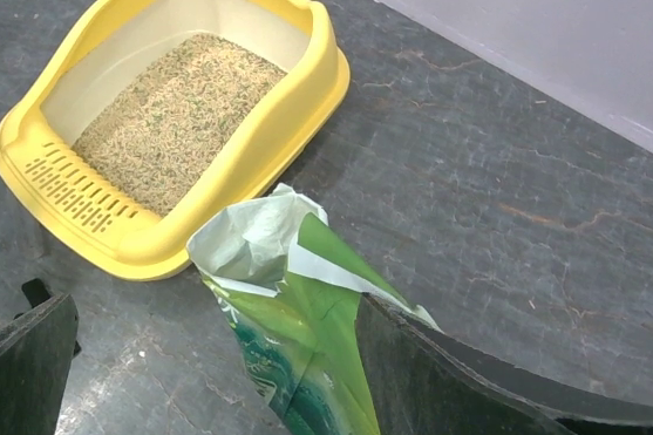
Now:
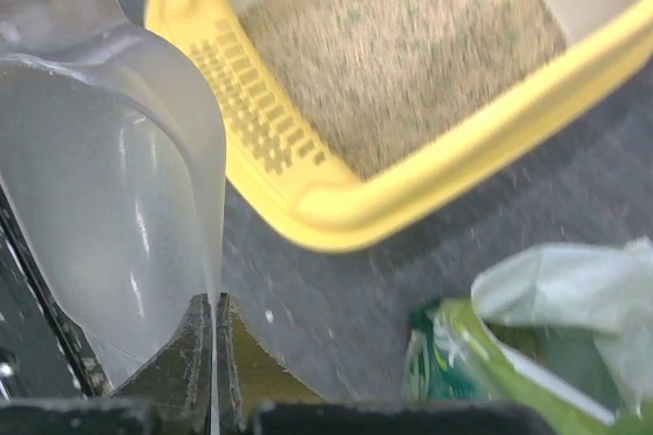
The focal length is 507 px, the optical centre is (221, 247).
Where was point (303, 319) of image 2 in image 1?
[169, 348]
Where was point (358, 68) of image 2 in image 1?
[169, 151]
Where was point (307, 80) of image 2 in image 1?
[134, 170]
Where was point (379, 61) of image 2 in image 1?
[183, 142]
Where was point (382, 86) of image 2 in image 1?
[189, 158]
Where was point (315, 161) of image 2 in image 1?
[130, 216]
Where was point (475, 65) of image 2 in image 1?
hidden
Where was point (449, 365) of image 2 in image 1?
[235, 321]
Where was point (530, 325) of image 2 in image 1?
[261, 267]
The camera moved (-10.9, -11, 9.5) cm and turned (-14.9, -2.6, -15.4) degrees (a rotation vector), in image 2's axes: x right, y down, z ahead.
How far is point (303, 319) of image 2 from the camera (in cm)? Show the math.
Same point in image 1: (169, 348)
Lens distortion: small
With the camera's turn undone = (169, 348) rotated by (14.9, 2.6, 15.4) degrees = (186, 202)
Disparity in x = 186 − 303 = -117 px
Pixels from centre = 186 − 221 = -35 px
Depth = (focal length × move right − pixels from centre × move ahead) ÷ disparity = (507 × (-10.9) − (-35) × 9.5) ÷ (-117) = (-5526.3 − (-332.5)) ÷ (-117) = -5193.8 ÷ (-117) = 44.4 cm
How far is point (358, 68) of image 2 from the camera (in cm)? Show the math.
Same point in image 1: (169, 151)
Lens distortion: small
With the camera's turn undone = (169, 151) rotated by (14.9, 2.6, 15.4) degrees = (237, -3)
Disparity in x = 237 − 358 = -121 px
Pixels from centre = 237 − 221 = 16 px
Depth = (focal length × move right − pixels from centre × move ahead) ÷ disparity = (507 × (-10.9) − 16 × 9.5) ÷ (-121) = (-5526.3 − 152) ÷ (-121) = -5678.3 ÷ (-121) = 46.9 cm
